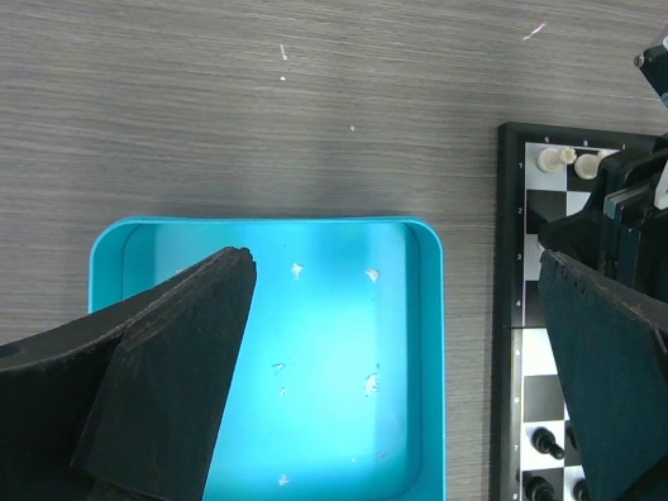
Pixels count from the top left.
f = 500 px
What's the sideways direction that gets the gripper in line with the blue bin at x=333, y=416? left
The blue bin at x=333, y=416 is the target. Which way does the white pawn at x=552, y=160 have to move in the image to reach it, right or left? left
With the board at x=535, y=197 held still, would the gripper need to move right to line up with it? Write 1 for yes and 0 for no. 1
